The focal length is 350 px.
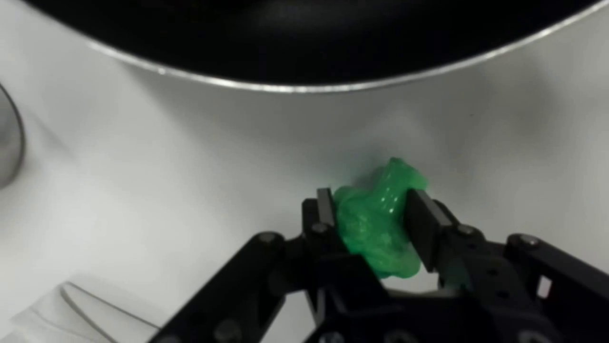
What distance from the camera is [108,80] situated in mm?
191

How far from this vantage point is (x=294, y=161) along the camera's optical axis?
19.8 cm

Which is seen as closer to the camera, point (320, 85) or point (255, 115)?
point (320, 85)

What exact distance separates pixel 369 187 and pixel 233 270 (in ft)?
0.378

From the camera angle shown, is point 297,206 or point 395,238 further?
point 297,206

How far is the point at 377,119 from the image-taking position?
0.189 metres

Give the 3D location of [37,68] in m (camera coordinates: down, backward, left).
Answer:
(-0.057, -0.192, 0.146)

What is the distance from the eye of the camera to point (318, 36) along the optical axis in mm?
167

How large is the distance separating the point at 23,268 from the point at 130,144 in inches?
4.79

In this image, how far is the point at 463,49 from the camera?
95mm

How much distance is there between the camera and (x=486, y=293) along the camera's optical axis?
89 millimetres

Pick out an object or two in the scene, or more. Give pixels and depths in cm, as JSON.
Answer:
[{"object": "broccoli", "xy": [376, 233], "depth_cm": 15.5}]

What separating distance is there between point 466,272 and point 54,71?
0.222 meters

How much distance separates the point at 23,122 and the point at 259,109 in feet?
0.453

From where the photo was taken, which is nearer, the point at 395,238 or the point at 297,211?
the point at 395,238

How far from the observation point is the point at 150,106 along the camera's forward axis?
194 millimetres

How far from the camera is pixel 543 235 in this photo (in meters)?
0.203

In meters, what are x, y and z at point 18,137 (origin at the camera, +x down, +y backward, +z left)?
(-0.019, -0.201, 0.164)
